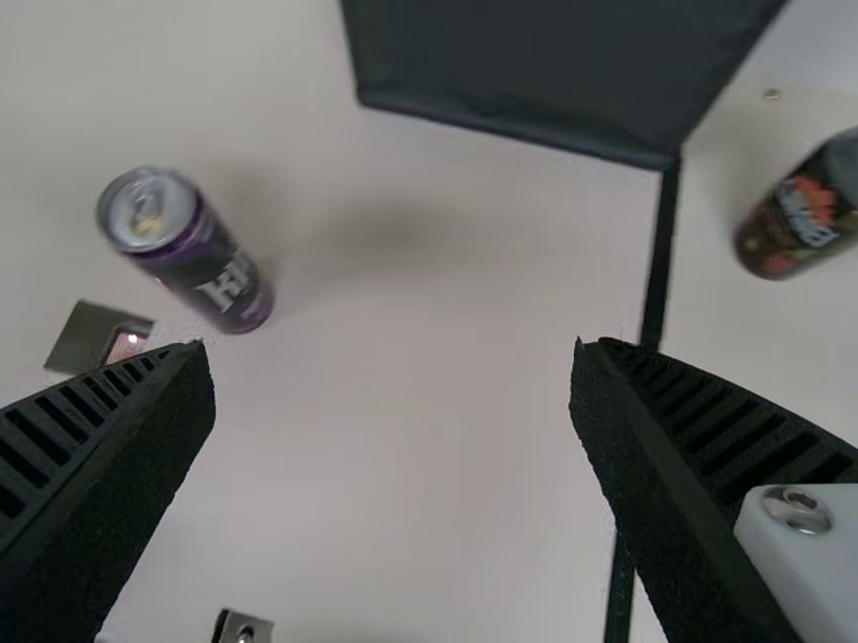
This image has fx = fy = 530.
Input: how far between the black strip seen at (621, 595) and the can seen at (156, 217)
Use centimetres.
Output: About 38.1 centimetres
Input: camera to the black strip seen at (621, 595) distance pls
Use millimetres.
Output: About 361 millimetres
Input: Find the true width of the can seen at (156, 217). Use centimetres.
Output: About 5.2 centimetres
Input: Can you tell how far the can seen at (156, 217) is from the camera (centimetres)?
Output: About 28.2 centimetres
